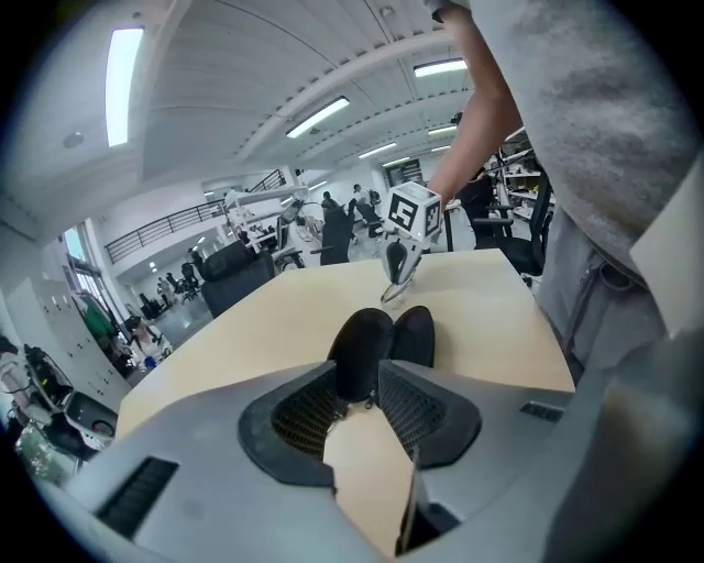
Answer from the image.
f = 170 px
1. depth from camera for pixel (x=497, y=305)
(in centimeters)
25.2cm from the camera.
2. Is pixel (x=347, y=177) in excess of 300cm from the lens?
Yes
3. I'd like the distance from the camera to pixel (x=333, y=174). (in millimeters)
I'd say 5043mm.
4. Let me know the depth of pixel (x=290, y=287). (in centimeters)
I'd say 63.6cm.
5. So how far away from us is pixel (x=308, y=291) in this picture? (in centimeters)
Depth: 54.8cm.
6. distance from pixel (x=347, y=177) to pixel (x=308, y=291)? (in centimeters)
About 576.7cm, straight-line.
